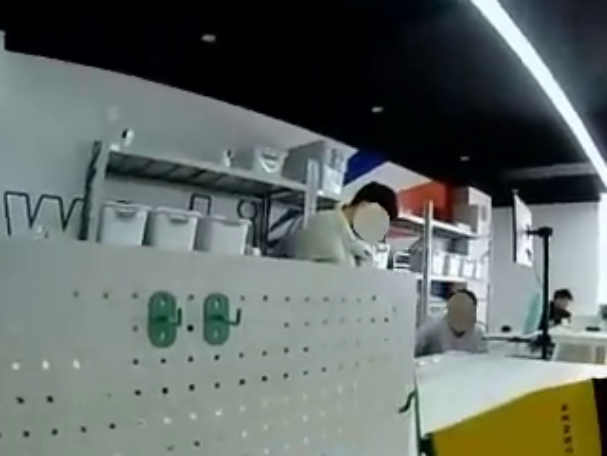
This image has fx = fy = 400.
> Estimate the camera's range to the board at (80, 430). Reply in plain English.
It's roughly 0.8 feet from the lens.
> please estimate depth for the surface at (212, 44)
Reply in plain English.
Estimated at 8.9 feet.
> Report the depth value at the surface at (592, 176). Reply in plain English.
Maybe 14.8 feet.
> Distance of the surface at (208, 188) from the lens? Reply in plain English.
10.0 feet from the camera.
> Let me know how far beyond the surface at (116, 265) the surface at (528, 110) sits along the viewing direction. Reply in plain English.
The surface at (528, 110) is 10.2 feet farther back.
